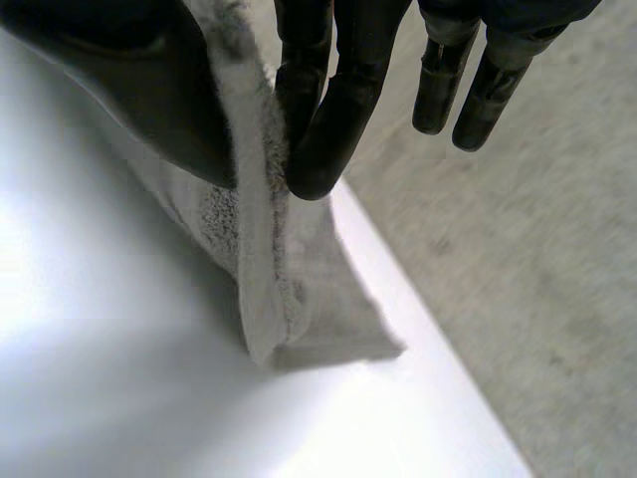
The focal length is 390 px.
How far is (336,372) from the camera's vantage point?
34.6cm

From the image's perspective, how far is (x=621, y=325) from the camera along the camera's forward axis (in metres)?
0.46

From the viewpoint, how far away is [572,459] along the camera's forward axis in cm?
47.1

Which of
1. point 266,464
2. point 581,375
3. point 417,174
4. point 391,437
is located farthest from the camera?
point 417,174

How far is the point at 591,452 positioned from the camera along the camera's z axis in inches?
18.19

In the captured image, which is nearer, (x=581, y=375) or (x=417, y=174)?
(x=581, y=375)

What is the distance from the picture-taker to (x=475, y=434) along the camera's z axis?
0.46 meters

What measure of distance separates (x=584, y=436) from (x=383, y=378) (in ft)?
0.93

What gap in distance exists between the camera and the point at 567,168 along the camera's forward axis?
502 mm

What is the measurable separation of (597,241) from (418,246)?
0.23 metres

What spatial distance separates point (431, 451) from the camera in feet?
1.24

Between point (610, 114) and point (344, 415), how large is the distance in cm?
48.2

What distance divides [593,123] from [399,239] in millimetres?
294

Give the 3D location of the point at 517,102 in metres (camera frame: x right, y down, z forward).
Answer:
(0.281, -0.186, 0.543)

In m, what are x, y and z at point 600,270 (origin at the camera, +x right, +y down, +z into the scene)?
(0.348, 0.042, 0.473)

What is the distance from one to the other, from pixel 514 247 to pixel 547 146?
140 millimetres

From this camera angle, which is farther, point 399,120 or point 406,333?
point 399,120

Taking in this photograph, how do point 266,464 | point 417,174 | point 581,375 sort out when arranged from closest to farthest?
point 266,464 < point 581,375 < point 417,174

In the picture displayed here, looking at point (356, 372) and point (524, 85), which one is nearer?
point (356, 372)

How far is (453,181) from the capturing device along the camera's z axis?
1.908ft

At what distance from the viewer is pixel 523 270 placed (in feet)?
1.71

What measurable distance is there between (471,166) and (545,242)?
14.5 cm

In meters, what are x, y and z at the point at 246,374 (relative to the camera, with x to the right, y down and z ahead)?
(-0.049, 0.099, 0.279)
